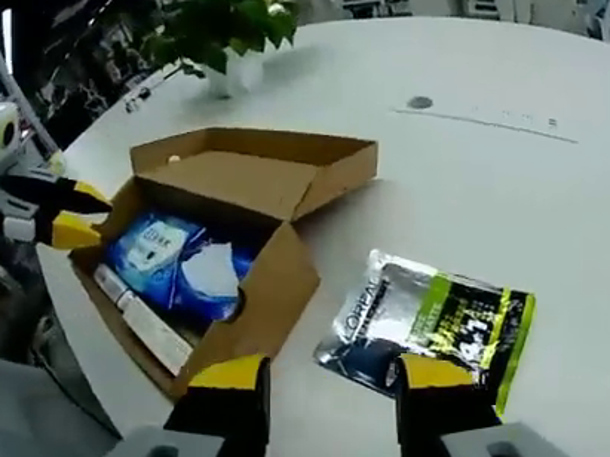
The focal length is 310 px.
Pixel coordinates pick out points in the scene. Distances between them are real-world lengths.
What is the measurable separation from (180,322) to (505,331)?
30.9cm

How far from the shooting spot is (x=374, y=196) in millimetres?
344

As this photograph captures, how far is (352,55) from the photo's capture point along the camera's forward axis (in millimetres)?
659

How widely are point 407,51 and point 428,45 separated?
6.0 cm

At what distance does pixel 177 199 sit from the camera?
1.128ft

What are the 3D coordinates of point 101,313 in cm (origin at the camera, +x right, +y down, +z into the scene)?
(-19.4, 8.1, 24.3)

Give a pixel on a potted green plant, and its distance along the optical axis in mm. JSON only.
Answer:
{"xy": [226, 27], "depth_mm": 544}

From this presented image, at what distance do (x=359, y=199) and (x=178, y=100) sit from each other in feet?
2.608

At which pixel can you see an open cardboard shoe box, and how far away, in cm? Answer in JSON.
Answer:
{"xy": [285, 287], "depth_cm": 24.9}

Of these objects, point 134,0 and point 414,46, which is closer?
point 414,46

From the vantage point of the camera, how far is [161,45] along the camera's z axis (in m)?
0.564

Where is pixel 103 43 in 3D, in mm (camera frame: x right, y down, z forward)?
(-4005, -3492, 4325)

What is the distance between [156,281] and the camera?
316mm

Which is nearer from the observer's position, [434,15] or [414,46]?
[414,46]

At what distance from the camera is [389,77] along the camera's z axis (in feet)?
1.720

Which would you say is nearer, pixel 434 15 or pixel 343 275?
pixel 343 275

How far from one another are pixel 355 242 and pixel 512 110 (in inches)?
12.63

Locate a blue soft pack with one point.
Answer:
(174, 264)

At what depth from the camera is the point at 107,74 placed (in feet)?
14.639

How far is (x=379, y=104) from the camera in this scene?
470mm
